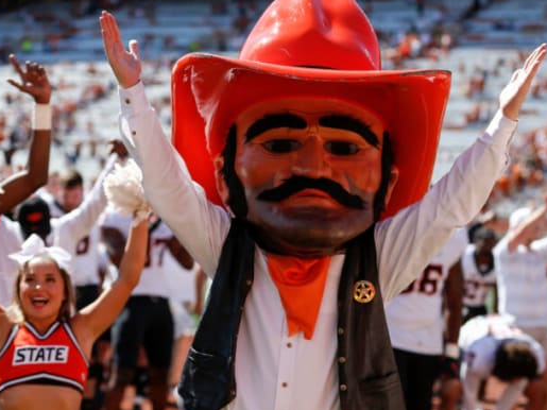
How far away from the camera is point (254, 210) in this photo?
11.4ft

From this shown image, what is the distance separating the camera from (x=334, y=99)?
139 inches

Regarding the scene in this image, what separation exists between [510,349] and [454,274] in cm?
66

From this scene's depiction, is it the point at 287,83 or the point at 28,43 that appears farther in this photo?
the point at 28,43

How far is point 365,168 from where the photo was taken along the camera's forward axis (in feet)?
11.5

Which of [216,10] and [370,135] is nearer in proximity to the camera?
[370,135]

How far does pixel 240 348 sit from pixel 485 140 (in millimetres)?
906

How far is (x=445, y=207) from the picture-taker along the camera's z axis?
11.1 ft

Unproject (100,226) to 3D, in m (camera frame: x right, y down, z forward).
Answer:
(-1.19, 0.15, 8.36)

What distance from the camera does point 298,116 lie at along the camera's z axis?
351cm

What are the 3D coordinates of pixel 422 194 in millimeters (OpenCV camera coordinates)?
(459, -31, 3741)

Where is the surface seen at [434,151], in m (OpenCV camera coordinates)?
(0.50, -0.16, 3.72)

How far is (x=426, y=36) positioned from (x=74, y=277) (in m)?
26.2

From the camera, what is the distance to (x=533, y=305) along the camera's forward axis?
8.44m

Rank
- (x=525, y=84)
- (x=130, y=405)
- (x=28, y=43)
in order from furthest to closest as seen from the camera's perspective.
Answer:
(x=28, y=43)
(x=130, y=405)
(x=525, y=84)

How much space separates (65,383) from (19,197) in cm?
83

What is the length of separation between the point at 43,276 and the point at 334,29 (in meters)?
1.77

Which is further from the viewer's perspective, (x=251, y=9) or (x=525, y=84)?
(x=251, y=9)

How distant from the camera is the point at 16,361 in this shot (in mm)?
4676

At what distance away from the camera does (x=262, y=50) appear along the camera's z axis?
3.64 metres

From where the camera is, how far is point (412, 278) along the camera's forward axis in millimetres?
3583

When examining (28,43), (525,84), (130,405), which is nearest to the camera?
(525,84)

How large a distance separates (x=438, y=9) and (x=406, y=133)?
33.4 meters
